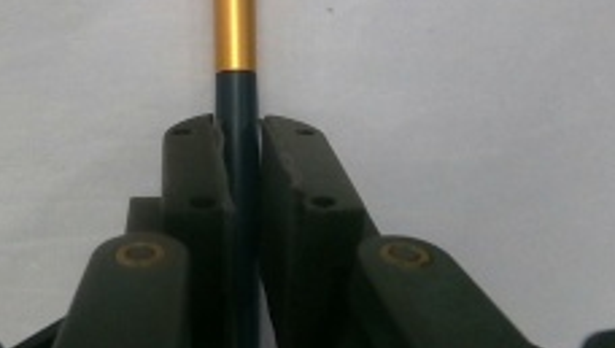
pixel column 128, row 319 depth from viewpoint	0.06 m
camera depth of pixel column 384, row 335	0.07 m
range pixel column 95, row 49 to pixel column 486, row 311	0.08 m
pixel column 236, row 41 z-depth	0.11 m
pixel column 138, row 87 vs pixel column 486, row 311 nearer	pixel column 486, row 311
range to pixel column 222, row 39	0.11 m
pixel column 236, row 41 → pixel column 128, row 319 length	0.06 m
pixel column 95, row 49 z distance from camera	0.11 m
